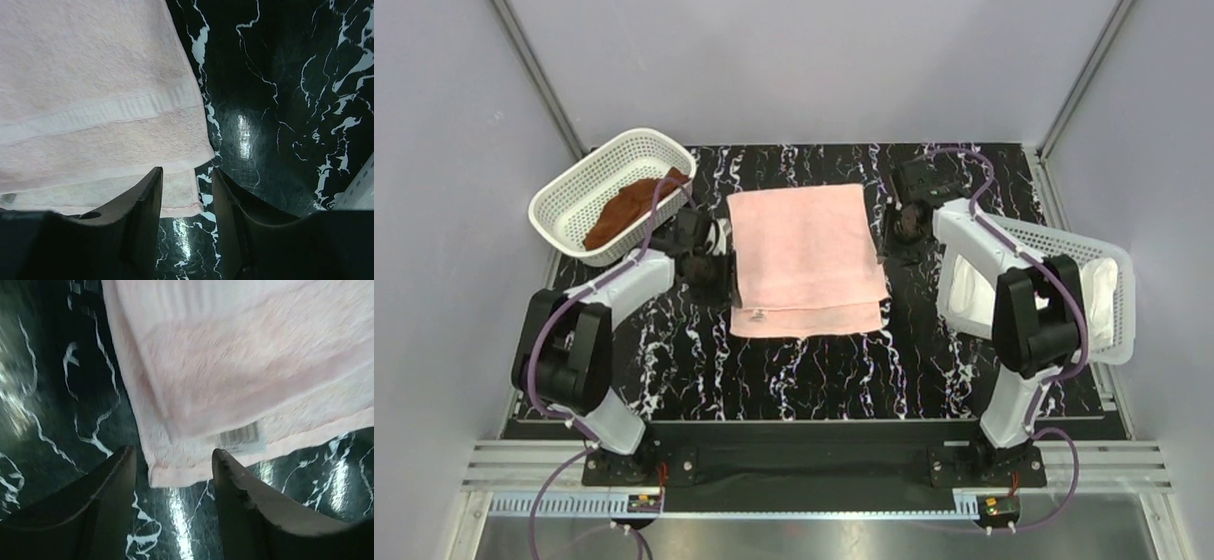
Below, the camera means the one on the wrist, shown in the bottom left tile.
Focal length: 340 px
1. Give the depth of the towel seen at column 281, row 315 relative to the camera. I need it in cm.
Approx. 18.4 cm
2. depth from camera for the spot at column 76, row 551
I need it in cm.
Approx. 7.0 cm
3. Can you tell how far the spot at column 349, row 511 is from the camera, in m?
Approx. 0.302 m
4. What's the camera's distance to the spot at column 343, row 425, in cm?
Approx. 24.3 cm
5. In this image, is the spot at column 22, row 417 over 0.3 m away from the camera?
No
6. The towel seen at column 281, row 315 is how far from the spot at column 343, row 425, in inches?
Approx. 4.1 in
